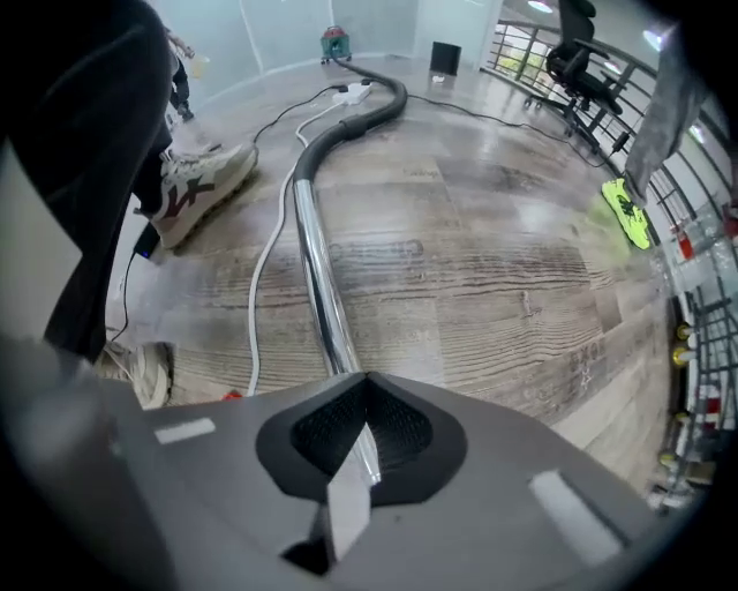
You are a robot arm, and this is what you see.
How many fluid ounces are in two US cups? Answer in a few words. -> 16 fluid ounces
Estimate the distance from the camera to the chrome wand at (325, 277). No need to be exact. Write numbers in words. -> one hundred ninety-eight millimetres
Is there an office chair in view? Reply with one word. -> Yes
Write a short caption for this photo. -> Gripper's view of a vacuum on a wood-look floor
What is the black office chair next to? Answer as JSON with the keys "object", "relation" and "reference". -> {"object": "black office chair", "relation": "next to", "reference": "railing"}
